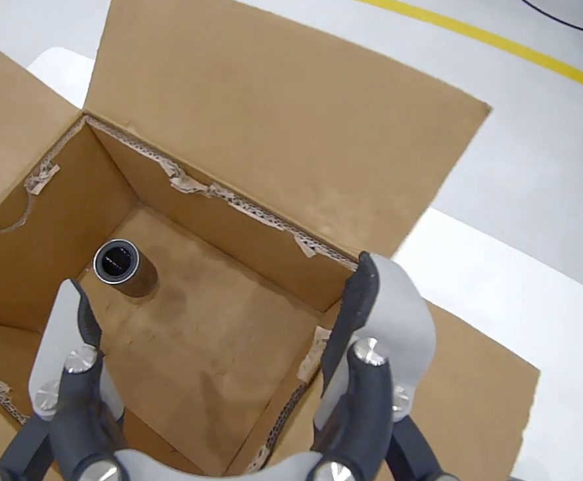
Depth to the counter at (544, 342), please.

39.1 cm

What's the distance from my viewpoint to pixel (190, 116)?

24.8 cm

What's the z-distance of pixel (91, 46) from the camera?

135.4 cm

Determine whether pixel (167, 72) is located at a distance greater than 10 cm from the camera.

Yes

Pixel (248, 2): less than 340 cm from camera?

Yes

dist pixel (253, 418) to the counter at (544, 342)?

35.1 cm

